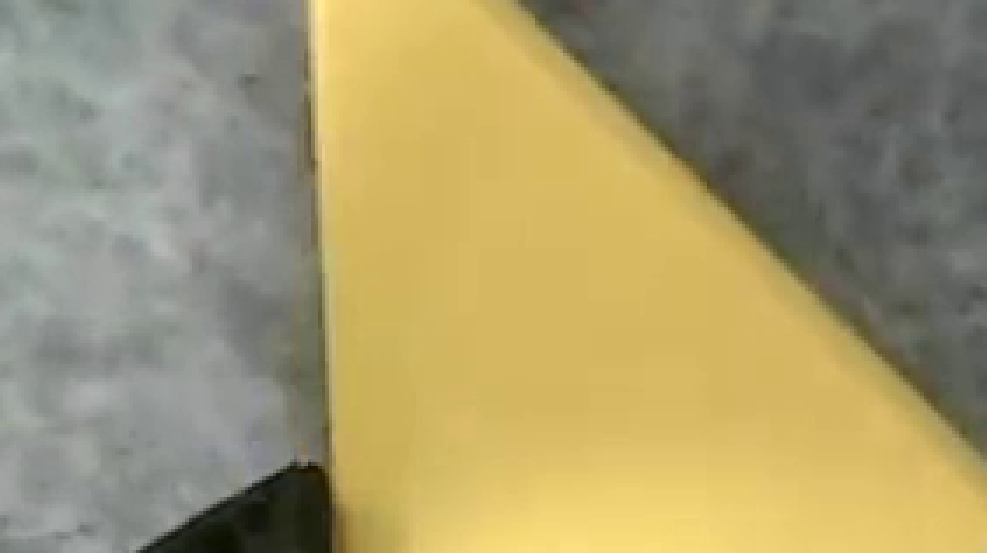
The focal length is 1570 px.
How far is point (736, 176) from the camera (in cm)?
11.2
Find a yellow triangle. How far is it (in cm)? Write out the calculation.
Position in the image: (642, 491)
Endpoints: (331, 405), (901, 378)
Apparent span = sqrt((901 - 331)^2 + (405 - 378)^2) = 571 px
True span: about 4.0 cm
Distance from the camera = focal length * true span / apparent span = 1570 * 4.0 / 571 = 11.0 cm
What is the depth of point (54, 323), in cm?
11.8
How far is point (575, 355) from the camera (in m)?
0.108
